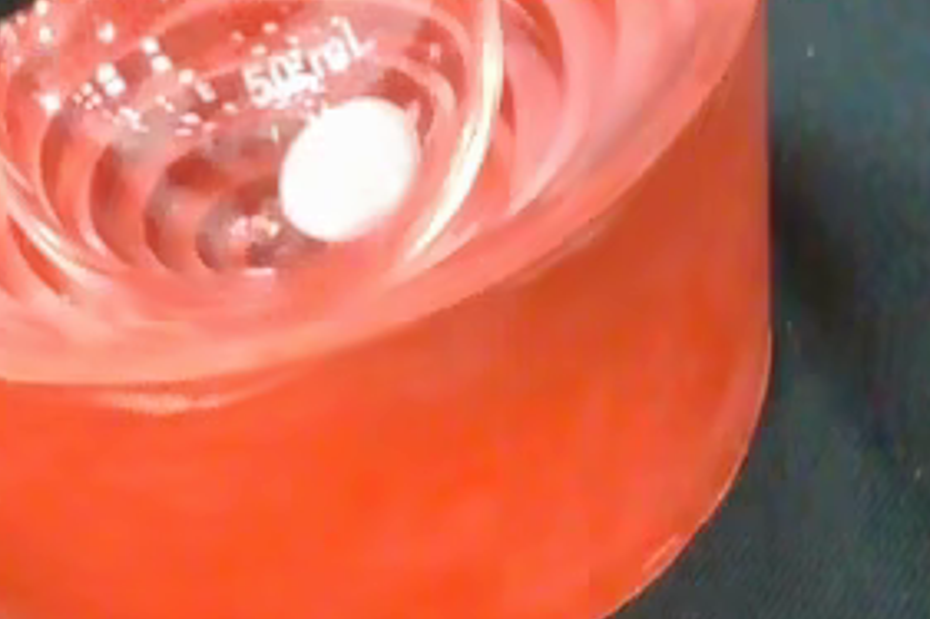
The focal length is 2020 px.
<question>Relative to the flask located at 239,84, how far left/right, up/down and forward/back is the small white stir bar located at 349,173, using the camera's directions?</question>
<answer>right: 0.009m, down: 0.007m, back: 0.000m</answer>
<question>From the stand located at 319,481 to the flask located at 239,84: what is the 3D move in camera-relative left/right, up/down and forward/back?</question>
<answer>left: 0.006m, up: 0.033m, forward: 0.007m</answer>
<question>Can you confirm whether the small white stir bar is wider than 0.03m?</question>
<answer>nope</answer>
